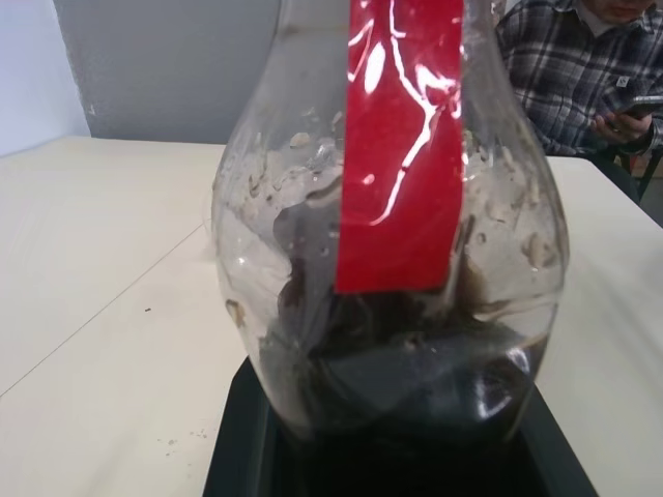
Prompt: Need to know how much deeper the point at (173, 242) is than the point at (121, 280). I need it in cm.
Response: Approximately 5.1 cm.

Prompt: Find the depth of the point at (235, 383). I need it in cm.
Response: 7.7 cm or so.

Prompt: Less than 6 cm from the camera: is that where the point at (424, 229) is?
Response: No

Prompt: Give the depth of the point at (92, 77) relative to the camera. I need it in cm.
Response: 67.7 cm.

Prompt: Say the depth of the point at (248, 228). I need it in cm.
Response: Roughly 16.4 cm from the viewpoint.

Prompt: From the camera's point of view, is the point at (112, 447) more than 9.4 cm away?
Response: Yes

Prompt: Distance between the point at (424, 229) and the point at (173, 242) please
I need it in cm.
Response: Close to 30.8 cm.

